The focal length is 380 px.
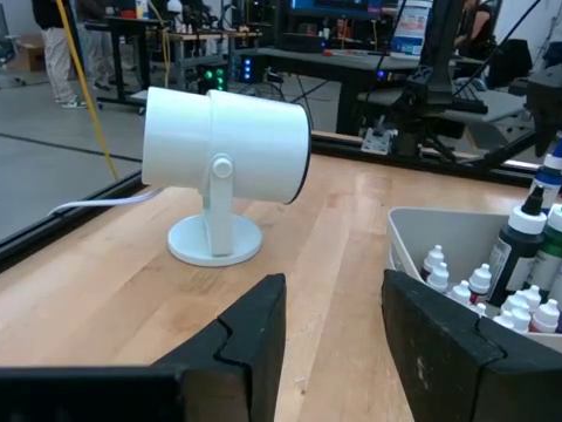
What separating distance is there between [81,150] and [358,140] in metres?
2.526

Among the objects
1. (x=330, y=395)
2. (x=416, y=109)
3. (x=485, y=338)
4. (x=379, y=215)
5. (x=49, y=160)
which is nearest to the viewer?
(x=485, y=338)

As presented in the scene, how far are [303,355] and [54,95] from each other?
4.766m

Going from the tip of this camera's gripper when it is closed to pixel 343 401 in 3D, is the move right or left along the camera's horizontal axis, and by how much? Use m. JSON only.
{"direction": "right", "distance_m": 0.027}

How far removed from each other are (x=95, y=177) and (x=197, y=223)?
7.695 feet

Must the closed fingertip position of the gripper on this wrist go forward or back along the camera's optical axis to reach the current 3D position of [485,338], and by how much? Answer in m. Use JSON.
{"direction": "back", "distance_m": 0.045}

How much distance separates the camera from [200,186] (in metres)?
0.362

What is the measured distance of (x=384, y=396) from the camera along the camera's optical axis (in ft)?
0.824

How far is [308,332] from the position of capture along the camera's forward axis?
303 millimetres

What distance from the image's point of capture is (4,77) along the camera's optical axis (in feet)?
14.880

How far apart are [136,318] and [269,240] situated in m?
0.171

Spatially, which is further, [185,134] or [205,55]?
[205,55]

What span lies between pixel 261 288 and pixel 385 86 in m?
1.114

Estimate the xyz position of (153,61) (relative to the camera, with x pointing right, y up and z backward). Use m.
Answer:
(-1.190, 1.402, -3.607)

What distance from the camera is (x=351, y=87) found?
1112 millimetres

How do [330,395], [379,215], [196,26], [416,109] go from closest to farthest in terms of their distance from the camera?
[330,395], [379,215], [416,109], [196,26]

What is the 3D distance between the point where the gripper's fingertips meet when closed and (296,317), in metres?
0.222

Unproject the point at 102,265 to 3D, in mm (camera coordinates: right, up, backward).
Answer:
(-170, -52, -367)

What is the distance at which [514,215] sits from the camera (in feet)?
1.044

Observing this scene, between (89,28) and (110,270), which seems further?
(89,28)

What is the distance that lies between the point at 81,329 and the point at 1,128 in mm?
3677

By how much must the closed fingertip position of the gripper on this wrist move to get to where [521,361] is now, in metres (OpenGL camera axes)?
(0.022, -0.003, 0.053)

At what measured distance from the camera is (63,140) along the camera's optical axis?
3.011 metres

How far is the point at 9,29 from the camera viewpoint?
14.072ft

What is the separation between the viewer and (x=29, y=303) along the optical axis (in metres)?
0.314

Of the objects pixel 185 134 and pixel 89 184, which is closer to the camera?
pixel 185 134

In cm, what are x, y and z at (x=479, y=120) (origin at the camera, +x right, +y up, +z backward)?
(48.1, 22.0, -89.7)
